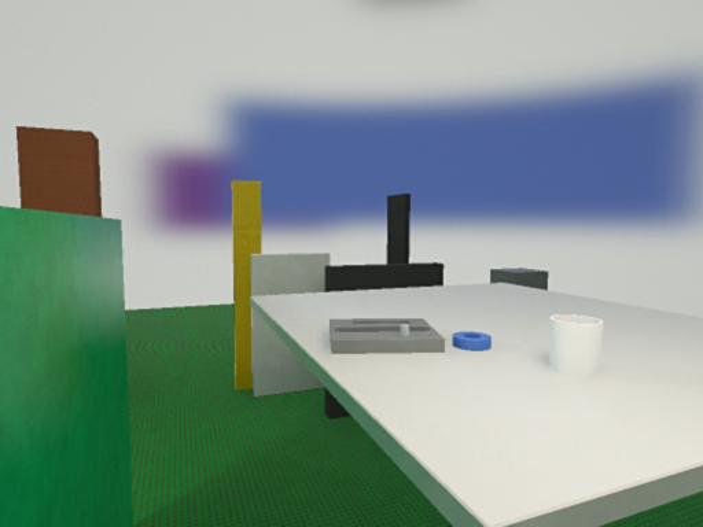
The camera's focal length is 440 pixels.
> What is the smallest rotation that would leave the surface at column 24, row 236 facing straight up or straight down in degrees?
90°
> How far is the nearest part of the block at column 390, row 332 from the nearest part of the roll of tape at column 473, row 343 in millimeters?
27 mm
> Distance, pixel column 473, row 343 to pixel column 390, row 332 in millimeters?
148 mm
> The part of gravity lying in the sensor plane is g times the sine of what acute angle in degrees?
85°
